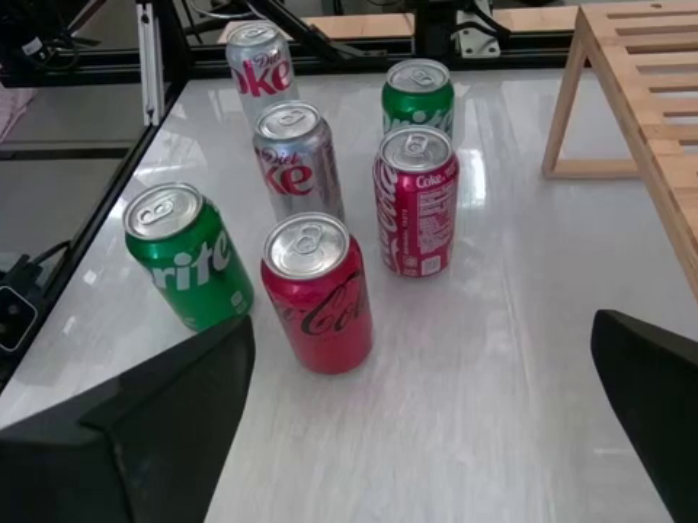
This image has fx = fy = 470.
Input: Looking at the red Coca-Cola can at [313, 256], how wide is it?
Output: Approx. 59mm
Input: From this vantage point, how far off is the green can at [176, 238]?
Output: Approx. 311mm
Input: what is distance of the silver can at [293, 146] to the camera
Output: Approx. 368mm
